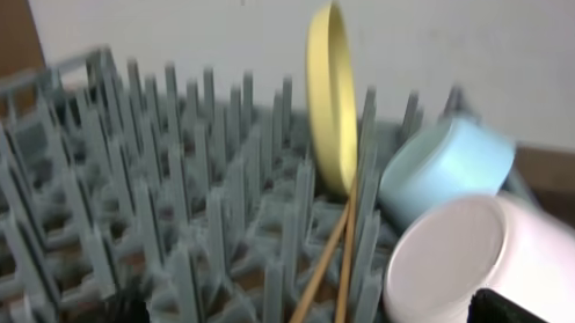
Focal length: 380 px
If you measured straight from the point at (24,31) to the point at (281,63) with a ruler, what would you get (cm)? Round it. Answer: 41 cm
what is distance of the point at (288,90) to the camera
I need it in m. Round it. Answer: 0.50 m
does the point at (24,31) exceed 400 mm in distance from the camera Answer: yes
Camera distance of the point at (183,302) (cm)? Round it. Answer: 23 cm
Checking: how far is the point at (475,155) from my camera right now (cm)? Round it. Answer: 27 cm
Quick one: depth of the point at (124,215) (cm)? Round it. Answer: 35 cm
